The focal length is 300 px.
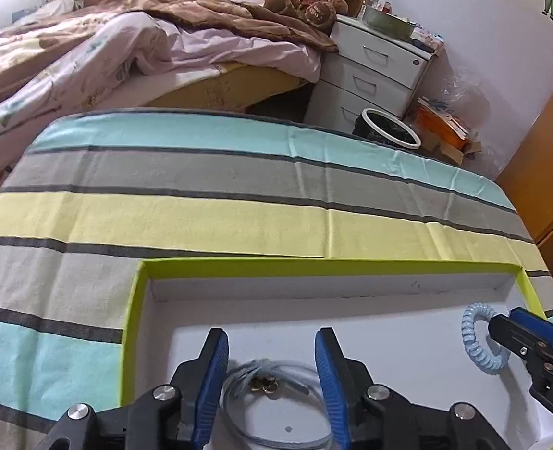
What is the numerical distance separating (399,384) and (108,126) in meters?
0.300

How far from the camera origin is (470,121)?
1.233 m

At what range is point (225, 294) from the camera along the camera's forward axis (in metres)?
0.140

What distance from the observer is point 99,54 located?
0.400 metres

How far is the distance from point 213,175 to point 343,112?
1.122 metres

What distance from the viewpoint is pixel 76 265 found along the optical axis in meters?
0.139

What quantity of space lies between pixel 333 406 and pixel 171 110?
0.273 meters

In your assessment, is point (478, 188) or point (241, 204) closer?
point (241, 204)

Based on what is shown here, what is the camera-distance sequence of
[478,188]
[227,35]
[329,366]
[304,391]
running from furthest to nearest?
[227,35], [478,188], [304,391], [329,366]

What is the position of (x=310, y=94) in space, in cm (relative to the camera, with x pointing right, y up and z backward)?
(15.3, 60.3, -125.9)

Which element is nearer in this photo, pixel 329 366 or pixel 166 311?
pixel 329 366

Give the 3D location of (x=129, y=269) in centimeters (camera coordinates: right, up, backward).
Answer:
(-8.1, -2.3, -14.8)

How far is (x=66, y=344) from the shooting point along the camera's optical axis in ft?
0.357

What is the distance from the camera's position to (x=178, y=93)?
63.7 cm

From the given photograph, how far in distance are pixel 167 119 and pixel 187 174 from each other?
0.273 feet

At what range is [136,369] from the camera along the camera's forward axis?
9.7 centimetres

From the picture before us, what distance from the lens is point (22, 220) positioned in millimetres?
147

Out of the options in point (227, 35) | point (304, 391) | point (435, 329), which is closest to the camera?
point (304, 391)

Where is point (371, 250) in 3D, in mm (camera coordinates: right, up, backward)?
(66, -17, -198)

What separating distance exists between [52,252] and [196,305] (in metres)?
0.098

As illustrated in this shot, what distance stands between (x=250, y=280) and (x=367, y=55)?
114.5 cm

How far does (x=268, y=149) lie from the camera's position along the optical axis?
0.813 ft

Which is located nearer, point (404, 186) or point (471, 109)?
point (404, 186)
